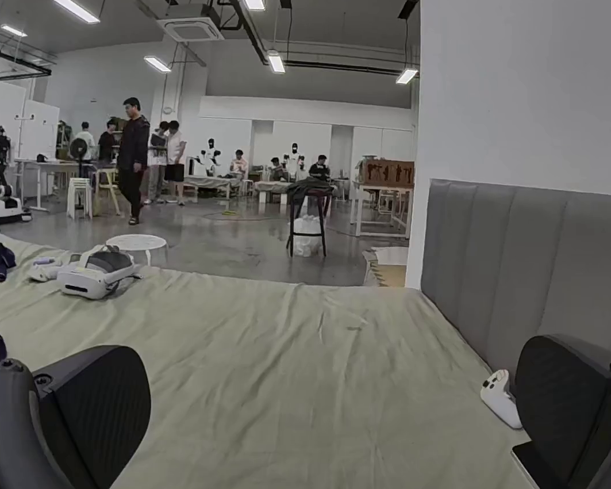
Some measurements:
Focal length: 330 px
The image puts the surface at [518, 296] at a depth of 51.3cm.
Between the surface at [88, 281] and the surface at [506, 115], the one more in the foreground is the surface at [506, 115].
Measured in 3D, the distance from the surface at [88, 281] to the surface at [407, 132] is 740.9cm.
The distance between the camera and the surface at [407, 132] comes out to 700.4cm.
